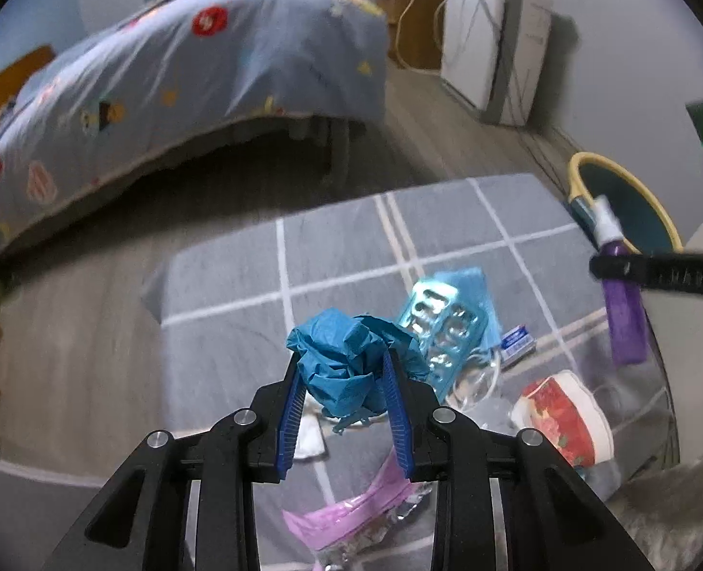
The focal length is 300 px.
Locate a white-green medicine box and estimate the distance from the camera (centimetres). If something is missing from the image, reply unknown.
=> unknown
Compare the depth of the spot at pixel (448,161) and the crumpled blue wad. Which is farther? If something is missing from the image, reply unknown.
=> I'd go with the spot at pixel (448,161).
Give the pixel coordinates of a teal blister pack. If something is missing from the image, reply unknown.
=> (447,326)
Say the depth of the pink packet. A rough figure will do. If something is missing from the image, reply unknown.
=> It's 15 centimeters away.
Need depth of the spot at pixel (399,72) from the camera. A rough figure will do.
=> Approximately 118 centimeters.
